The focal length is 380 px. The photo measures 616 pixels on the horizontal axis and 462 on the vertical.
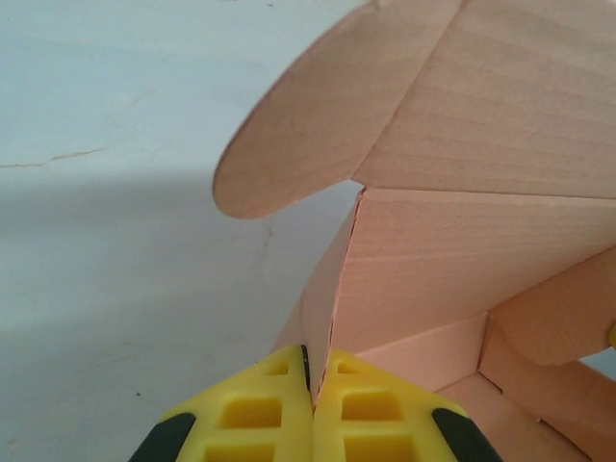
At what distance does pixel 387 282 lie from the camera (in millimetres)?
119

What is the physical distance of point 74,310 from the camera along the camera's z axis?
160mm

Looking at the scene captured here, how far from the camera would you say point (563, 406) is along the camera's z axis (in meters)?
0.19

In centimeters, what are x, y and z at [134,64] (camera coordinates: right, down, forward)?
(-12.6, -11.9, 27.0)

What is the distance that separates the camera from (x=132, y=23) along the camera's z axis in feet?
0.98

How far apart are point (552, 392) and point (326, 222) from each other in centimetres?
15.5

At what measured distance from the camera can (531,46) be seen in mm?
63

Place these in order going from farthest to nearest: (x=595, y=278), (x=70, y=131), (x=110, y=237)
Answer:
1. (x=70, y=131)
2. (x=110, y=237)
3. (x=595, y=278)

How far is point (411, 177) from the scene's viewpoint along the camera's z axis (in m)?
0.08

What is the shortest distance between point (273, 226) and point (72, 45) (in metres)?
0.19

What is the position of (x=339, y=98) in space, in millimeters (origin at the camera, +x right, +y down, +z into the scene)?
(5, -20, 57)

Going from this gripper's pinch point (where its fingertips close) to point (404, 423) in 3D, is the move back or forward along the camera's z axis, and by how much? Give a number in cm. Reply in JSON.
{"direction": "back", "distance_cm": 3.4}

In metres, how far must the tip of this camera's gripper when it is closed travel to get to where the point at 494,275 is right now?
0.10

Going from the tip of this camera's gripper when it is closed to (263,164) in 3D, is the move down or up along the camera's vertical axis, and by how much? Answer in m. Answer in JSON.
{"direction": "up", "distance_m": 0.046}

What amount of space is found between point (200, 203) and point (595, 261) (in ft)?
0.65

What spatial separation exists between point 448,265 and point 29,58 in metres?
0.28

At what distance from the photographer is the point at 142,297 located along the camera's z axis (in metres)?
0.17

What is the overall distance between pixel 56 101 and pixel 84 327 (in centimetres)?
14.6

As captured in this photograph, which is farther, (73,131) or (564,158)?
(73,131)

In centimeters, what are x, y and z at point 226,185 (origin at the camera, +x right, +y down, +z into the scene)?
(-1.3, -0.7, 6.2)

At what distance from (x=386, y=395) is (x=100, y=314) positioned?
14.0 centimetres

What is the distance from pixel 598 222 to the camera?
13.7 centimetres

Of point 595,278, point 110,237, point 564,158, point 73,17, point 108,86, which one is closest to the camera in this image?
point 564,158

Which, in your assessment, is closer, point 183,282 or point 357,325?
point 357,325

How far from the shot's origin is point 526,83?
7.0 centimetres

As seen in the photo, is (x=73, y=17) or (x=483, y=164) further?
(x=73, y=17)

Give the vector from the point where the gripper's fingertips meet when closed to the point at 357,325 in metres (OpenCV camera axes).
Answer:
(0.017, 0.001, 0.048)
